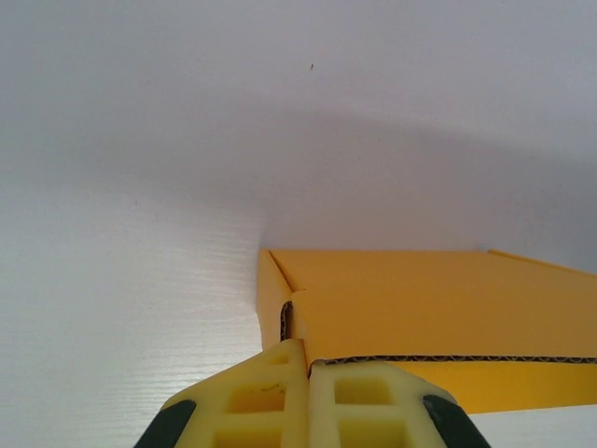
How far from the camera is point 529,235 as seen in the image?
0.820 ft

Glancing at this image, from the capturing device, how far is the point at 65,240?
191mm

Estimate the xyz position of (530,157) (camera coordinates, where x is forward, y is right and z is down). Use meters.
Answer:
(0.250, 0.162, -0.046)

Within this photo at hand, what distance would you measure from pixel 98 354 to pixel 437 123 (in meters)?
0.24

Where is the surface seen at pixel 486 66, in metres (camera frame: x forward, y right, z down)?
(0.243, 0.128, -0.105)

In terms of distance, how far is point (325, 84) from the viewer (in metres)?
0.22

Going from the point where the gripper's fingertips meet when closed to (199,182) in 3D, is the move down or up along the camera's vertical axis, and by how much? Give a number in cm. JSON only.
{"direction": "up", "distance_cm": 5.8}

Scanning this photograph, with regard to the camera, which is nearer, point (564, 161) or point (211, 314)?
point (211, 314)

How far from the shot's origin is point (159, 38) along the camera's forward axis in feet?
0.66

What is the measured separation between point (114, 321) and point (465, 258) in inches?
8.01

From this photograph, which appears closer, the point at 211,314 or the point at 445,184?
the point at 211,314

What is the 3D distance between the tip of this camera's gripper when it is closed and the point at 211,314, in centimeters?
12.5

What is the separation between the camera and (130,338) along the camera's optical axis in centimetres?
19.8

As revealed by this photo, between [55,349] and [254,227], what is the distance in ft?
0.40

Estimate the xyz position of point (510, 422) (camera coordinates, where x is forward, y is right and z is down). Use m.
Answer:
(0.247, 0.147, 0.135)

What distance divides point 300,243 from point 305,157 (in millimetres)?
51

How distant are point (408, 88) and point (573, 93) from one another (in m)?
0.13

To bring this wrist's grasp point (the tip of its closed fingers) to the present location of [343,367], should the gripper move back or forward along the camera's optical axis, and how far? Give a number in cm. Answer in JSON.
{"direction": "back", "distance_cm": 1.9}

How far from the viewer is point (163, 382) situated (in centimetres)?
20.1

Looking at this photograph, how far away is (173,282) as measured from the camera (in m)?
0.20

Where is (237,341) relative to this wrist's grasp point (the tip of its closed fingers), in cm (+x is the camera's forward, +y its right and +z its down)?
(11.7, -3.5, 3.3)

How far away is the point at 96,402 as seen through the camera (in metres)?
0.19

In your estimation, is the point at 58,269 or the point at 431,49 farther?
the point at 431,49

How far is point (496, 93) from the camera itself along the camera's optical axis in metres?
0.24

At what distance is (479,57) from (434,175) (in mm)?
87
